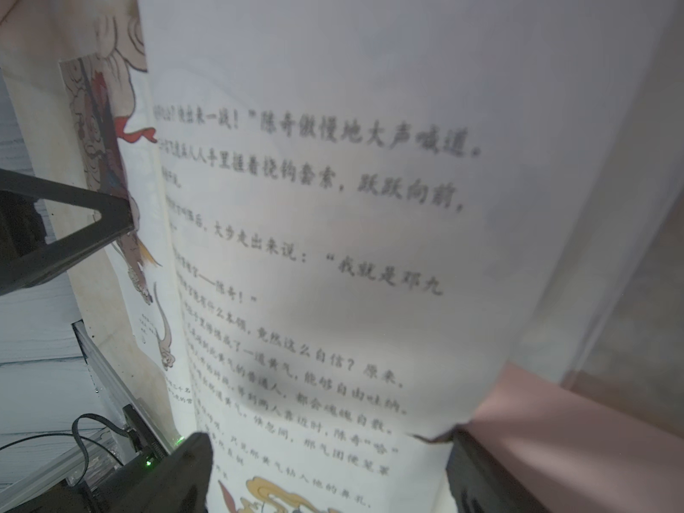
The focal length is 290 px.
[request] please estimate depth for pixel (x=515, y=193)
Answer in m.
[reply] 0.065 m
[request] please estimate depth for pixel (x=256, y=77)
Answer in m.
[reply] 0.069 m
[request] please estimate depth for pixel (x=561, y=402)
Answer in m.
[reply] 0.074 m
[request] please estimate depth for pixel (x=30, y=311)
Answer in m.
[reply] 0.428 m
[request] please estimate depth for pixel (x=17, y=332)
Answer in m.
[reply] 0.423 m
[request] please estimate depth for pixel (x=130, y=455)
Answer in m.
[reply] 0.362 m
